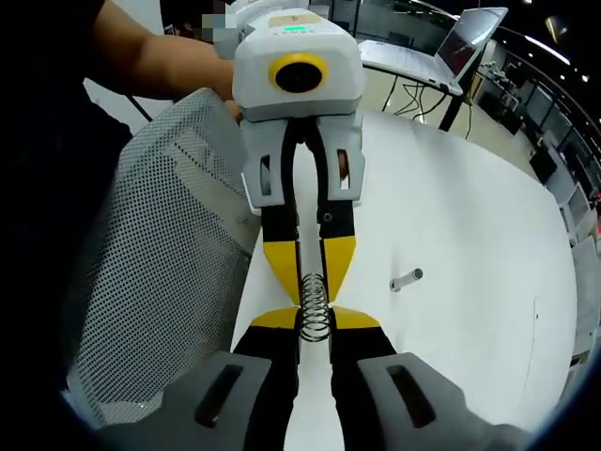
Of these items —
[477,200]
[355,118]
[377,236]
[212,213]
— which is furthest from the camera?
[477,200]

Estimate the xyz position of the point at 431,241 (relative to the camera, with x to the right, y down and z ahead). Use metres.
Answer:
(0.179, 0.027, 0.250)

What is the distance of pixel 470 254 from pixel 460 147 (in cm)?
31.2

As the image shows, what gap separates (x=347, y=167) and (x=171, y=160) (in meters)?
0.17

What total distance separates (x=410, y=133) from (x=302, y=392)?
508 millimetres

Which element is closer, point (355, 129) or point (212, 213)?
point (355, 129)

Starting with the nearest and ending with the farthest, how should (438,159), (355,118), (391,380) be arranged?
(391,380)
(355,118)
(438,159)

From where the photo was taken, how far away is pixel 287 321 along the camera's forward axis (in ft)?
0.30

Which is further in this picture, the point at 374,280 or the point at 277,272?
the point at 374,280

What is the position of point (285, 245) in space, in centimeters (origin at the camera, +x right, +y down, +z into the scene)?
(-1.4, 1.4, 12.2)

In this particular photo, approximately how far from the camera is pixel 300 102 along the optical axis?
99 mm

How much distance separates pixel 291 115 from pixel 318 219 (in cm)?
6.9

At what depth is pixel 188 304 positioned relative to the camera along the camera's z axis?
0.587 feet

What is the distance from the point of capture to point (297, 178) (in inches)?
11.82

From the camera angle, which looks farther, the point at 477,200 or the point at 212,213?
the point at 477,200

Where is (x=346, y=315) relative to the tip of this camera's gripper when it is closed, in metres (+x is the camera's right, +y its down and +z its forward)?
(0.016, -0.014, -0.030)

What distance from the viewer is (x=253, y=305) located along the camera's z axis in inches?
8.19

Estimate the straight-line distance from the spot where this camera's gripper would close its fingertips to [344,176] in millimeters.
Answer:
95

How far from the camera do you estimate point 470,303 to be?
0.661 feet

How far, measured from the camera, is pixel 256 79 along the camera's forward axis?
7.8cm

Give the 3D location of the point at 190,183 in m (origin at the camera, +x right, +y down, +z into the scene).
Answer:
(-0.129, -0.043, 0.187)

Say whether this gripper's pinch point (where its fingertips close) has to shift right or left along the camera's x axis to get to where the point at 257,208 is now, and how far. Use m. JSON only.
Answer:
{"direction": "left", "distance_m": 0.036}

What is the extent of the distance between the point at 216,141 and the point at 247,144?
120 millimetres

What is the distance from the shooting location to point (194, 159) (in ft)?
0.61

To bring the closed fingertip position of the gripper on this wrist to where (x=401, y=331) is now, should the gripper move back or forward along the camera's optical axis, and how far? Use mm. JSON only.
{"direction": "forward", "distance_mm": 67}

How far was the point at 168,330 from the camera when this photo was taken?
0.487 feet

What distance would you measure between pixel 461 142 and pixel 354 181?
51.5 cm
